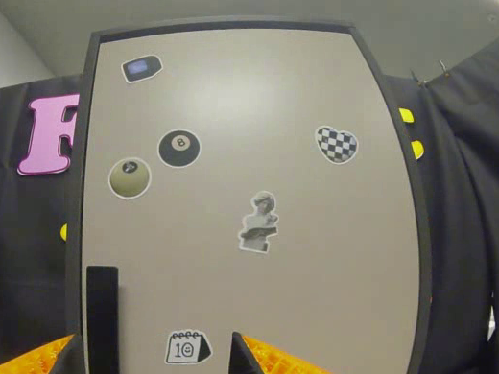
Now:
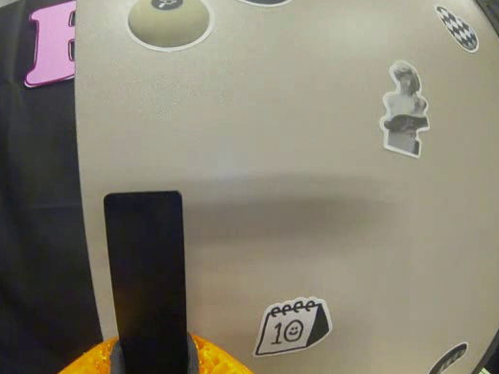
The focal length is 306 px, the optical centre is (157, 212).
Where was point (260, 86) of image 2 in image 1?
[167, 213]
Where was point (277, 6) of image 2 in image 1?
[187, 166]
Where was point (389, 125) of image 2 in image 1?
[244, 235]
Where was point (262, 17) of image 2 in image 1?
[177, 175]
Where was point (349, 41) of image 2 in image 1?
[227, 182]
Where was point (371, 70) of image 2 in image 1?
[239, 201]
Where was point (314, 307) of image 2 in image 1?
[198, 336]
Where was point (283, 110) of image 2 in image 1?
[178, 226]
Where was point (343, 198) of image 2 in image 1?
[208, 272]
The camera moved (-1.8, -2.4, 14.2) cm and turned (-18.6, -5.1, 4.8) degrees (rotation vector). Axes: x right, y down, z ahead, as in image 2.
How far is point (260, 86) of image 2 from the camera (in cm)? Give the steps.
Same point in image 1: (167, 213)
Lens distortion: too large to triangulate
Depth ≈ 13.1 cm
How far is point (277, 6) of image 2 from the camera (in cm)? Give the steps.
Same point in image 1: (187, 166)
Lens distortion: too large to triangulate
Depth ≈ 12.3 cm
